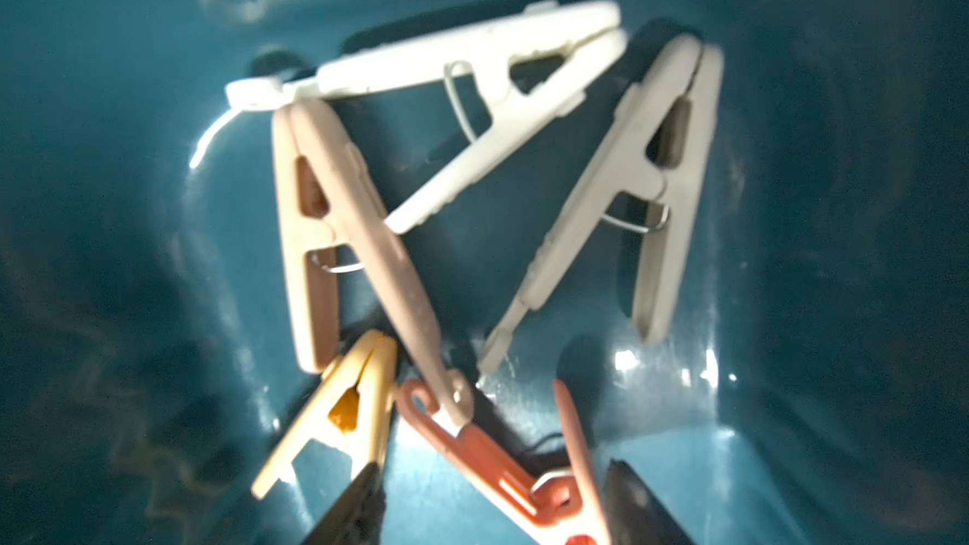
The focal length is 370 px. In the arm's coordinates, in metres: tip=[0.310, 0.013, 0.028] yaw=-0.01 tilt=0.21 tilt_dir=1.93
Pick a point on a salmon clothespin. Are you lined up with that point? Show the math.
Salmon clothespin: at (480, 451)
Going straight down, the gripper lands at: (488, 476)
Offset right in the image ≈ -0.002 m
Offset up in the image ≈ 0.005 m
Image right, in the arm's axes = (cos(yaw), sin(yaw)) = (cos(-0.01), sin(-0.01)) = (1.000, -0.010)
Image up, in the arm's axes = (-sin(yaw), cos(yaw)) = (0.010, 1.000)
Move = offset right × image right + offset up × image up = -0.002 × (1.000, -0.010) + 0.005 × (0.010, 1.000) = (-0.002, 0.005) m
Goal = tip + move = (0.310, 0.013) + (-0.002, 0.005) = (0.308, 0.018) m
Distance to move = √((-0.002)² + 0.005²) = 0.005 m
Lined up (within 0.02 m)? 0.005 < 0.02, so yes
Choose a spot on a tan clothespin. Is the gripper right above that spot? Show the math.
Tan clothespin: at (340, 209)
Going straight down, the gripper lands at: (488, 476)
Offset right in the image ≈ -0.032 m
Offset up in the image ≈ 0.066 m
Image right, in the arm's axes = (cos(yaw), sin(yaw)) = (cos(-0.01), sin(-0.01)) = (1.000, -0.010)
Image up, in the arm's axes = (-sin(yaw), cos(yaw)) = (0.010, 1.000)
Move = offset right × image right + offset up × image up = -0.032 × (1.000, -0.010) + 0.066 × (0.010, 1.000) = (-0.031, 0.066) m
Goal = tip + move = (0.310, 0.013) + (-0.031, 0.066) = (0.279, 0.079) m
Distance to move = √((-0.031)² + 0.066²) = 0.073 m
Lined up (within 0.02 m)? 0.073 ≥ 0.02, so no
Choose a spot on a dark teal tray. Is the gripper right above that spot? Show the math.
Dark teal tray: at (113, 237)
Going straight down, the gripper lands at: (488, 476)
Offset right in the image ≈ -0.084 m
Offset up in the image ≈ 0.059 m
Image right, in the arm's axes = (cos(yaw), sin(yaw)) = (cos(-0.01), sin(-0.01)) = (1.000, -0.010)
Image up, in the arm's axes = (-sin(yaw), cos(yaw)) = (0.010, 1.000)
Move = offset right × image right + offset up × image up = -0.084 × (1.000, -0.010) + 0.059 × (0.010, 1.000) = (-0.083, 0.060) m
Goal = tip + move = (0.310, 0.013) + (-0.083, 0.060) = (0.227, 0.073) m
Distance to move = √((-0.083)² + 0.060²) = 0.102 m
Lined up (within 0.02 m)? 0.102 ≥ 0.02, so no
